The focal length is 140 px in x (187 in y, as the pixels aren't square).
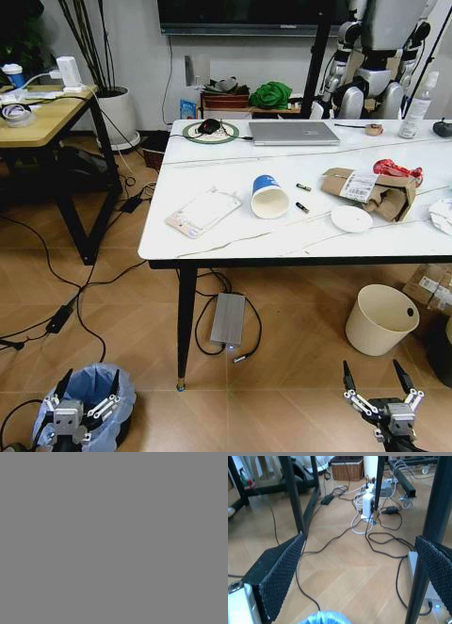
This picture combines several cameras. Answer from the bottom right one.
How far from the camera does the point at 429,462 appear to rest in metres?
1.631

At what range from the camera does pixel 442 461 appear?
0.855 feet

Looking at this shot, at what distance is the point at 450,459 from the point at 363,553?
695 mm

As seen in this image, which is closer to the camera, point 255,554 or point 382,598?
point 382,598

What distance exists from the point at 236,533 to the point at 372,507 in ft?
4.006

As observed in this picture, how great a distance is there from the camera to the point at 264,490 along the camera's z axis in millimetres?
1675

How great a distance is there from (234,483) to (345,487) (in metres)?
1.843

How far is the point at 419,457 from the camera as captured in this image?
5.711 feet

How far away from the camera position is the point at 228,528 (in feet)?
4.660

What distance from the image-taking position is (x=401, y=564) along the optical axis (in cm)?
80.8

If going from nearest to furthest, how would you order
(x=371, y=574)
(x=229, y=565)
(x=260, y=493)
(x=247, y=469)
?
(x=371, y=574)
(x=229, y=565)
(x=260, y=493)
(x=247, y=469)

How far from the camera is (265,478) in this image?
79.15 inches

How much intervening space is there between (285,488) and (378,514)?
1093 mm

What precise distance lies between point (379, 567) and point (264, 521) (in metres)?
1.166

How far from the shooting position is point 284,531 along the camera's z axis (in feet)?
4.038

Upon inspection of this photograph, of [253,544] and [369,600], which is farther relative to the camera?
[253,544]

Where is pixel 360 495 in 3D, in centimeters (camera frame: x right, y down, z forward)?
(23.1, -36.7, 152.2)

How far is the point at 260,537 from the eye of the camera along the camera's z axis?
4.026 ft

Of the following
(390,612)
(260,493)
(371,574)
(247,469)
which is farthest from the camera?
(247,469)

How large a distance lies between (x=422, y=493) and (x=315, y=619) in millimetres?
1449

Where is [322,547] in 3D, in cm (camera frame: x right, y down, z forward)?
(-12.0, 4.0, 101.8)

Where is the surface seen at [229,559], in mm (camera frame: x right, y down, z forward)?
(-808, 107, 1080)

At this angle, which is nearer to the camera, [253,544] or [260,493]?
[253,544]
